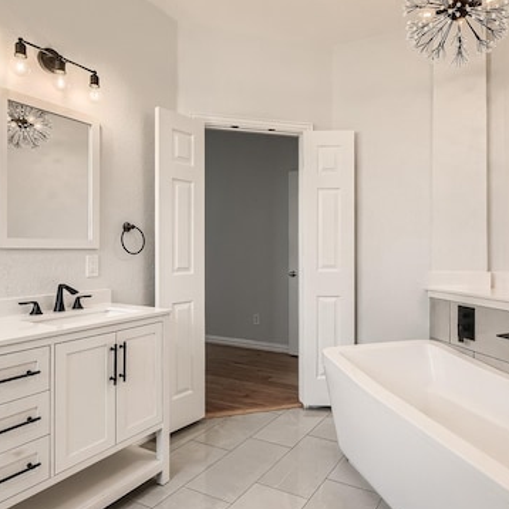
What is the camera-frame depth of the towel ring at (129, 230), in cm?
262.8
